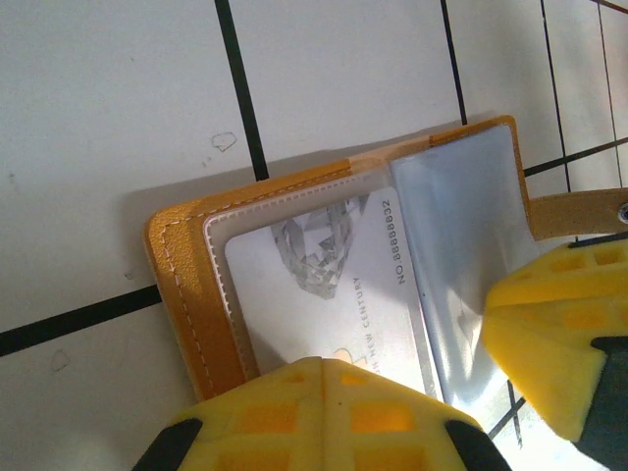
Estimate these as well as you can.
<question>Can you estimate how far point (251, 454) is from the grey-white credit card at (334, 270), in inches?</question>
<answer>2.0 inches or so.</answer>
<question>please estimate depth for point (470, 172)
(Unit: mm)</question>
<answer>Somewhere near 139 millimetres.</answer>
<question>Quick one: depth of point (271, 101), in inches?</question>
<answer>Close to 4.0 inches.</answer>
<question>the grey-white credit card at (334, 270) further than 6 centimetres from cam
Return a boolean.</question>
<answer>True</answer>
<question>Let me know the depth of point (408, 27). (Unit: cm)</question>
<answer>Around 13.7 centimetres.</answer>
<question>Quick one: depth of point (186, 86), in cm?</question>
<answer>Depth: 8.7 centimetres.</answer>
